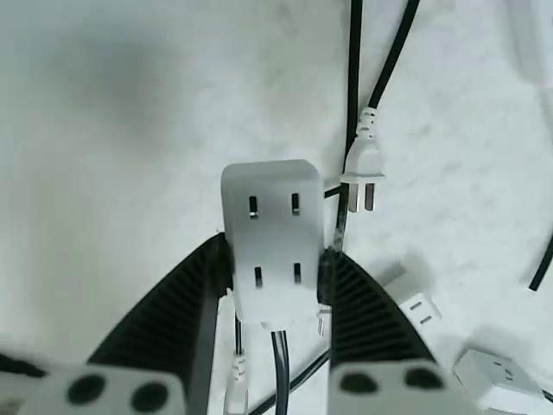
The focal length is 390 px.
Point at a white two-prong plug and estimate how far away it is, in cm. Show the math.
Position in the image: (361, 175)
Opposite edges: (346, 156), (382, 164)
Size in the image = √((382 − 346)² + (164 − 156)²) = 37 px
True size ≈ 2.1 cm
Distance = focal length × true size ÷ size in the image = 390 × 2.1 ÷ 37 = 22.1 cm
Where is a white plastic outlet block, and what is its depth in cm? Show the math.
Position in the image: (271, 198)
Opposite edges: (231, 248), (322, 242)
Size in the image = √((322 − 231)² + (248 − 242)²) = 91 px
True size ≈ 3.0 cm
Distance = focal length × true size ÷ size in the image = 390 × 3.0 ÷ 91 = 12.9 cm
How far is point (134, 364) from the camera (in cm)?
8.2
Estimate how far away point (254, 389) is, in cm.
25.6
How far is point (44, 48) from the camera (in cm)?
18.1
